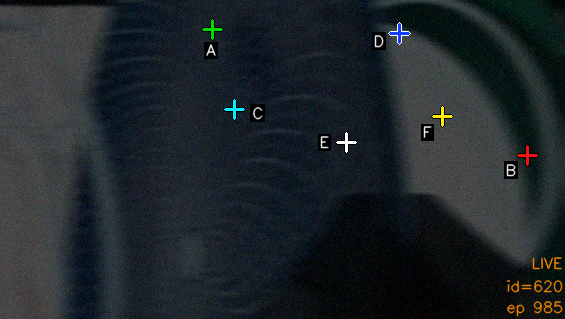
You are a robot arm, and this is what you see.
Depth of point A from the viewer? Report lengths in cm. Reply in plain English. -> It's roughly 16.0cm from the lens.
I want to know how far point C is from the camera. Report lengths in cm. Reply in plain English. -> The camera is 15.4cm from point C.
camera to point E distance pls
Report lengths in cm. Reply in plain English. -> Estimated at 11.9cm.
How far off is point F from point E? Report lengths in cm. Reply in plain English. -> ~24.0cm
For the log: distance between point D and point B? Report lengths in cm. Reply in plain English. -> About 9.6cm.
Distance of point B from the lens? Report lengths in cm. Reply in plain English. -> Around 33.1cm.
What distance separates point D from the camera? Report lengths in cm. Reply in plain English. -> Depth: 36.2cm.
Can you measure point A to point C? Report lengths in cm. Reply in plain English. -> Around 2.2cm.
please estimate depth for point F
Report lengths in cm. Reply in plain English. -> Roughly 34.6cm.
